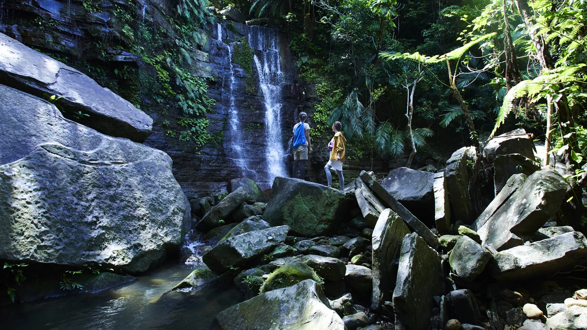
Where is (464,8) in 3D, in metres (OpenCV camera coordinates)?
(5.79, -5.30, 10.60)

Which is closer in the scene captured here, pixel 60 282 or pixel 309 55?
pixel 60 282

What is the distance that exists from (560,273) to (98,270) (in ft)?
19.4

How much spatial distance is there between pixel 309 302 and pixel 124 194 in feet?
12.2

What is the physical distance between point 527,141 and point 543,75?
1538 millimetres

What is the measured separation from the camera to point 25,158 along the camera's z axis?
4.26 meters

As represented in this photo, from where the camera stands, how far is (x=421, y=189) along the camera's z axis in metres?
6.02

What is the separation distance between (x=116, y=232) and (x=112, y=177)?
3.01 feet

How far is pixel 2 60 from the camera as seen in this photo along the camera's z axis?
500 cm

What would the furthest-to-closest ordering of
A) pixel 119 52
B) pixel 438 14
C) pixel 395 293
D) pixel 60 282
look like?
1. pixel 438 14
2. pixel 119 52
3. pixel 60 282
4. pixel 395 293

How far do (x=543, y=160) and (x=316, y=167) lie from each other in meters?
7.95

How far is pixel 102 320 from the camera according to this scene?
3.53 m

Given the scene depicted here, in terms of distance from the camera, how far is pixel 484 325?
319 centimetres

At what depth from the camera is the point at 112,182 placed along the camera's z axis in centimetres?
506

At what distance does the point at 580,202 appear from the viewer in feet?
13.7

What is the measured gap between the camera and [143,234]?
199 inches

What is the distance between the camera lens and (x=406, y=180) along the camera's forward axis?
6.85m

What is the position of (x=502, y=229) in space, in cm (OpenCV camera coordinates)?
(275, 85, 411)

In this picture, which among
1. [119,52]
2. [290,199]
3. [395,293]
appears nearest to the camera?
[395,293]

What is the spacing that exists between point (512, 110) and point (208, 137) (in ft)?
30.5

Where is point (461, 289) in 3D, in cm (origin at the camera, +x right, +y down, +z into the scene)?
(185, 137, 344)

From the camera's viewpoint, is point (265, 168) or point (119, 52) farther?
point (265, 168)

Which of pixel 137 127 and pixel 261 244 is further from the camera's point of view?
pixel 137 127
